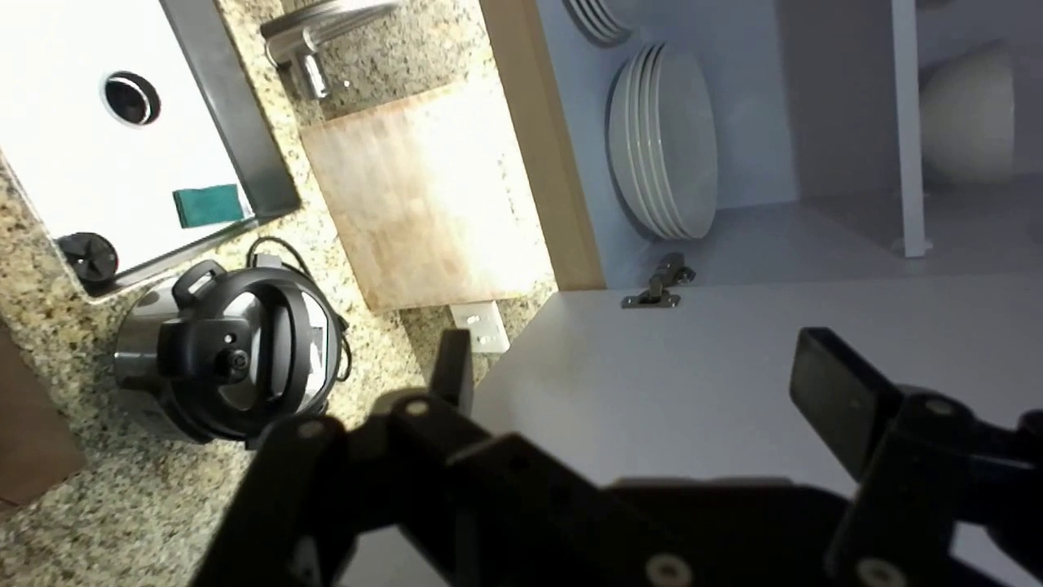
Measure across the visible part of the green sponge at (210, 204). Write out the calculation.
True size ≈ 10.9 cm
Edge pixels: (176, 210), (238, 200)
Apparent size = √((238 - 176)² + (210 - 200)²) = 63 px
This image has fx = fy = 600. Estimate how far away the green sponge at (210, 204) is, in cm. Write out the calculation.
Distance = focal length × true size / apparent size = 600 × 10.9 / 63 = 103.8 cm
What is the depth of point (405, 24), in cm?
97.0
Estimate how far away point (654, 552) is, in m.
0.07
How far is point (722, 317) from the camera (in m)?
0.57
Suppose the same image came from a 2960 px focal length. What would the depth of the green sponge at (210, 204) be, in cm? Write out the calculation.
Distance = focal length × true size / apparent size = 2960 × 10.9 / 63 = 512.1 cm
